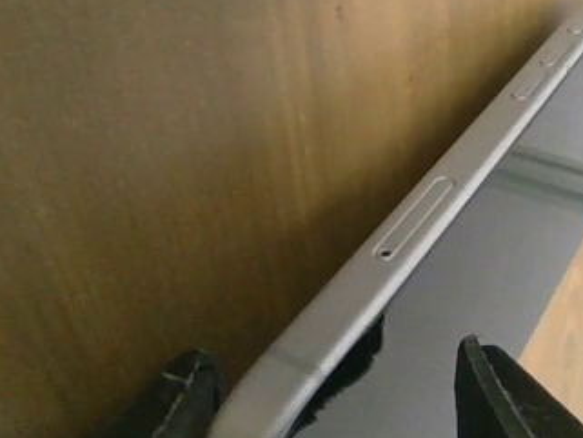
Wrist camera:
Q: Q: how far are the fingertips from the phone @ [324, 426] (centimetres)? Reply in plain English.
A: The distance separating the phone @ [324, 426] from the fingertips is 1.2 centimetres.
